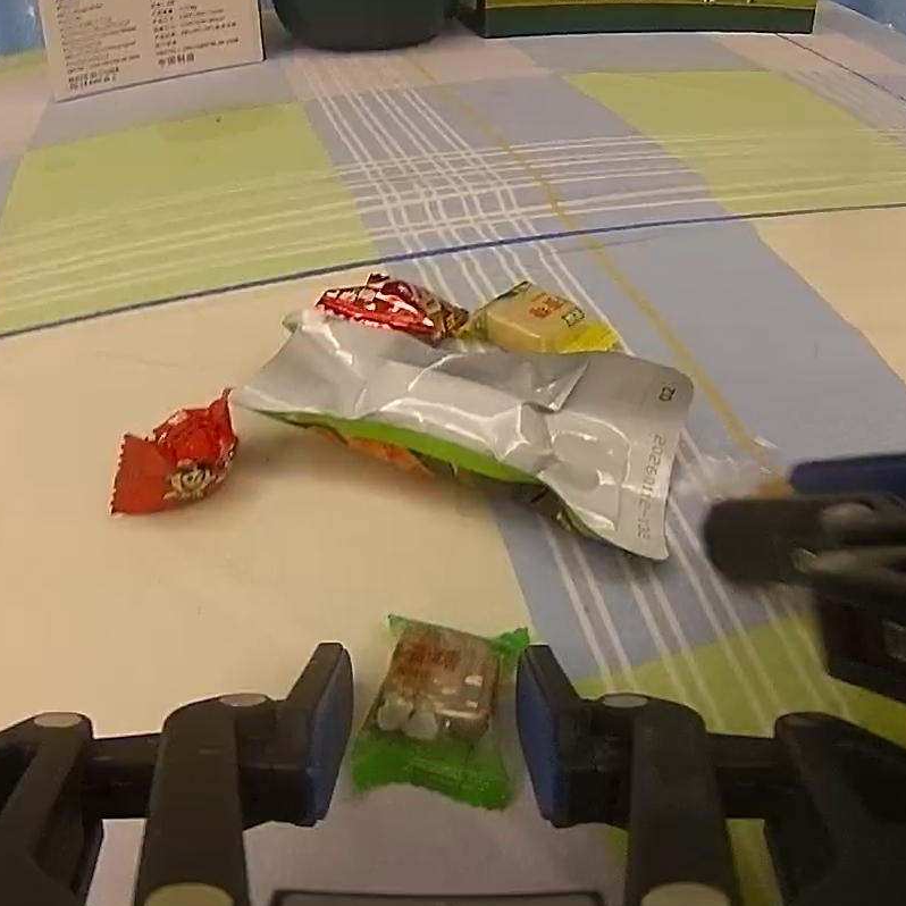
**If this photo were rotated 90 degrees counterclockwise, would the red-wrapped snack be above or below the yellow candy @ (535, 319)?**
Below.

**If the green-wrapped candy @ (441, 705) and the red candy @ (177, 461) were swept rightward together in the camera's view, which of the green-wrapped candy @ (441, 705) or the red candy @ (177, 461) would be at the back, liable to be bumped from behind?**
The red candy.

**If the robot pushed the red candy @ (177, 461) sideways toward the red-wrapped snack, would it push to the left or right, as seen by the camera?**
Right.

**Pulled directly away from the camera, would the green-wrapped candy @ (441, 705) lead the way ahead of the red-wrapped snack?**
No.

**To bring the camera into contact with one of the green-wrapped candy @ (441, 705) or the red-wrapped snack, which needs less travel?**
The green-wrapped candy.

